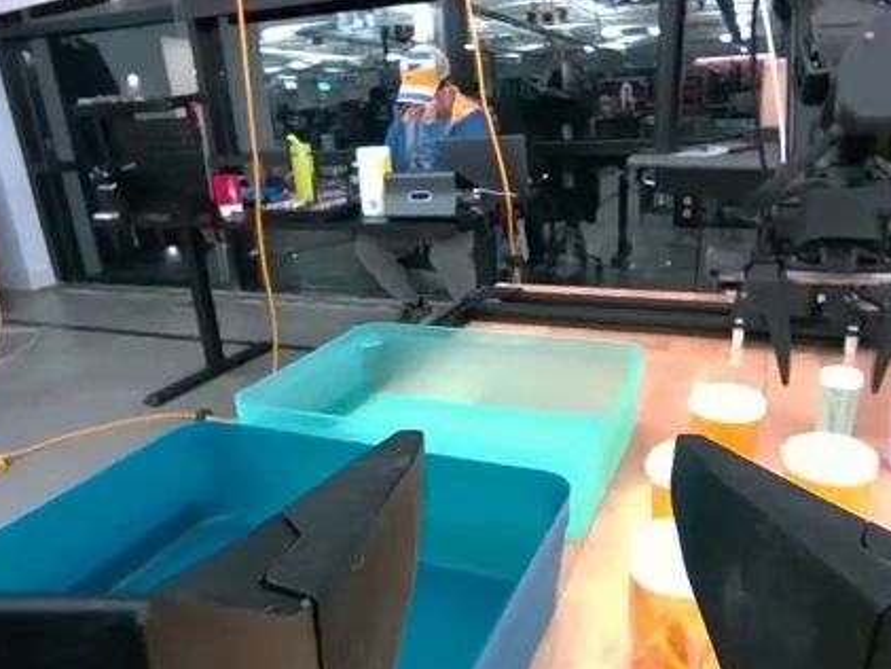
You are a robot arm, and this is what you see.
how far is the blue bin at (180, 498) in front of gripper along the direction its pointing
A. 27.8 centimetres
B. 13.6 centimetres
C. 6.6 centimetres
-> A
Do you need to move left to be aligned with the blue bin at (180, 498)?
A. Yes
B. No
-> A
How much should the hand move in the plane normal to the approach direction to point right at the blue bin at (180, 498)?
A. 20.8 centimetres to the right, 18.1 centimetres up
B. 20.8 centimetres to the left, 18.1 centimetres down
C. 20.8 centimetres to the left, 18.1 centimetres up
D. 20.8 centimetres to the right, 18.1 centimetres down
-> B
